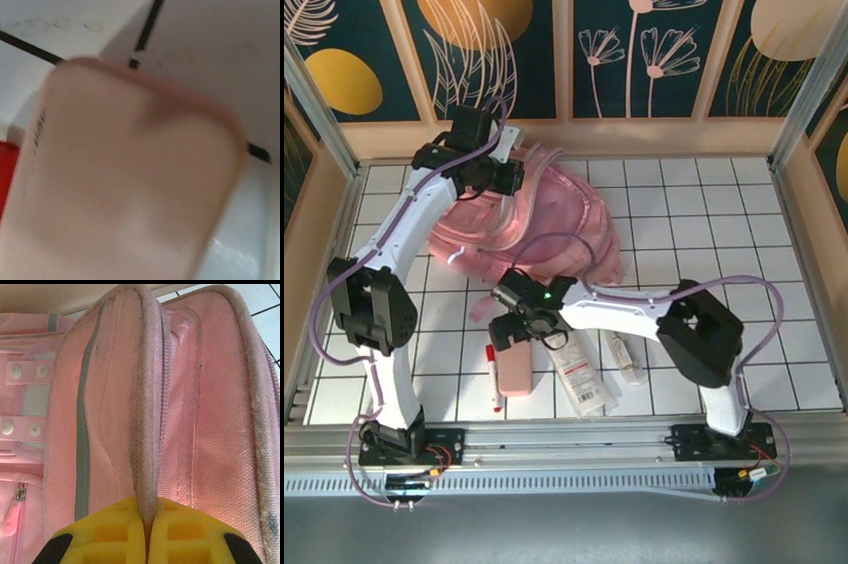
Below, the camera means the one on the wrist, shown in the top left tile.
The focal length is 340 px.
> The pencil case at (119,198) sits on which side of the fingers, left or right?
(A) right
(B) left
B
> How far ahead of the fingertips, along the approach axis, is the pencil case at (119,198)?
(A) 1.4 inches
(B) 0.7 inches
B
